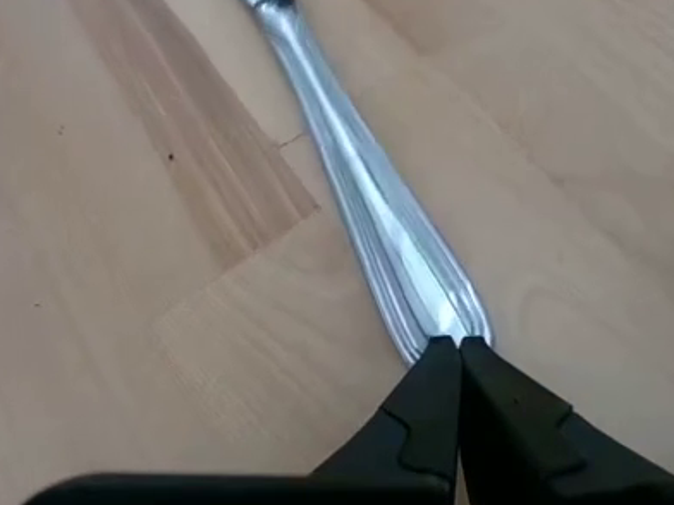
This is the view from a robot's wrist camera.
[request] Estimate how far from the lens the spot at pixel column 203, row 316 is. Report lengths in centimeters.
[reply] ~12.2 cm
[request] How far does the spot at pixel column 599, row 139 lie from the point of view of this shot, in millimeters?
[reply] ~120 mm
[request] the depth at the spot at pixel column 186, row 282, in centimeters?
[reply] ~12.6 cm
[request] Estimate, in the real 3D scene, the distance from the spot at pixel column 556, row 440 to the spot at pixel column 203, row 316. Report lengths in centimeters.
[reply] ~8.1 cm
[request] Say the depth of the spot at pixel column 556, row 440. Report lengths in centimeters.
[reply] ~6.2 cm
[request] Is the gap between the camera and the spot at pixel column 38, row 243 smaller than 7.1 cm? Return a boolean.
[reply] False
